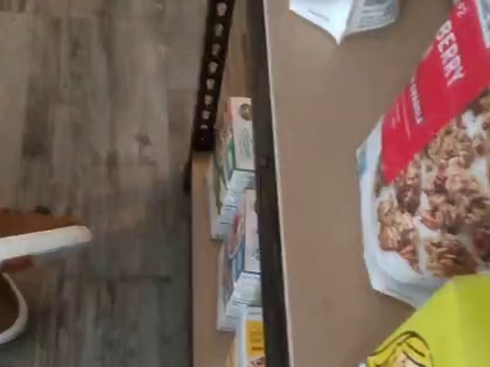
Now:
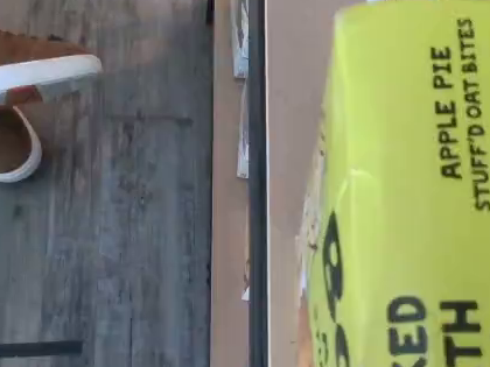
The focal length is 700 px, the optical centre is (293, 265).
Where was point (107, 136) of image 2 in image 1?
[91, 297]
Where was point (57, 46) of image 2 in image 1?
[50, 219]
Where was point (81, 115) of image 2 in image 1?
[66, 278]
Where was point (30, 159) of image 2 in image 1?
[18, 321]
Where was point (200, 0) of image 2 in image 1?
[177, 171]
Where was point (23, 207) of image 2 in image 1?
out of view
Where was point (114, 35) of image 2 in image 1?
[98, 204]
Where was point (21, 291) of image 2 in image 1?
out of view
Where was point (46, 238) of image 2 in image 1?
out of view
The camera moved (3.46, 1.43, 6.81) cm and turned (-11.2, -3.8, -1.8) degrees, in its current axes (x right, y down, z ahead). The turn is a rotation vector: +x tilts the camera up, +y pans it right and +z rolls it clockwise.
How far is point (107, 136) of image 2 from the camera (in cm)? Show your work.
Same point in image 1: (91, 297)
Lens distortion: small
Corrected for the turn = (91, 297) rotated by (11.2, 3.8, 1.8) degrees = (140, 154)
Shift in x = 140 - 107 = 33 px
Pixels from centre = 140 - 293 = -153 px
Depth = (focal length * move right - pixels from centre * move ahead) / shift = (700 * 3.46 - (-153) * 6.81) / 33 = (2422 - (-1041.93)) / 33 = 3463.93 / 33 = 105.0 cm
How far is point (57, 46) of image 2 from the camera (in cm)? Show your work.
Same point in image 1: (50, 219)
Lens distortion: small
Corrected for the turn = (50, 219) rotated by (11.2, 3.8, 1.8) degrees = (98, 73)
Shift in x = 98 - 57 = 41 px
Pixels from centre = 98 - 293 = -195 px
Depth = (focal length * move right - pixels from centre * move ahead) / shift = (700 * 3.46 - (-195) * 6.81) / 41 = (2422 - (-1327.95)) / 41 = 3749.95 / 41 = 91.5 cm
